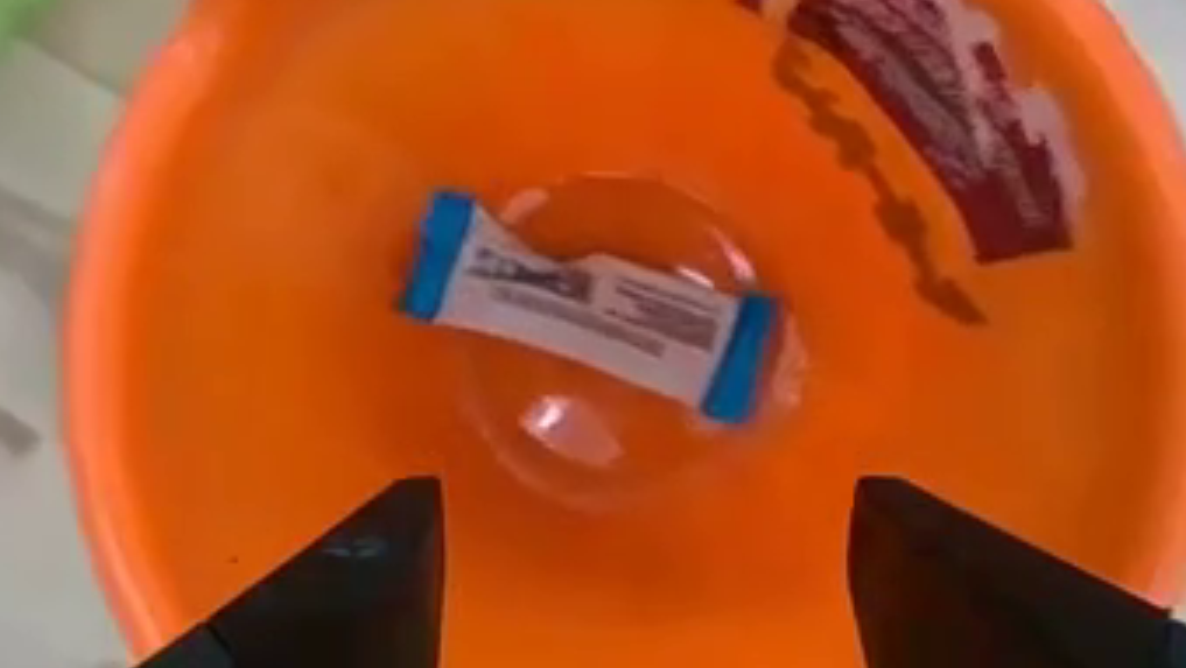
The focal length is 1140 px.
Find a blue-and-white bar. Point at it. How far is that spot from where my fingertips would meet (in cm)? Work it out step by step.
Where the fingertips would meet: pixel (678, 544), depth ≈ 10.9 cm
Blue-and-white bar: pixel (599, 309), depth ≈ 28.2 cm
Ahead = object depth - fingertip depth = 28.2 - 10.9 = 17.3 cm
Right of the fingertips ≈ -0.3 cm
Down from the fingertips ≈ -2.9 cm
Total distance = √(ahead² + right² + down²) = √(17.3² + (-0.3)² + (-2.9)²) = 17.5 cm
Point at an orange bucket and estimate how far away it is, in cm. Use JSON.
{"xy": [1065, 180], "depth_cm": 17.5}
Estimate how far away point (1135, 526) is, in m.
0.167
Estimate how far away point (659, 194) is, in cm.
28.3
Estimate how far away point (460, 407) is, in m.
0.287
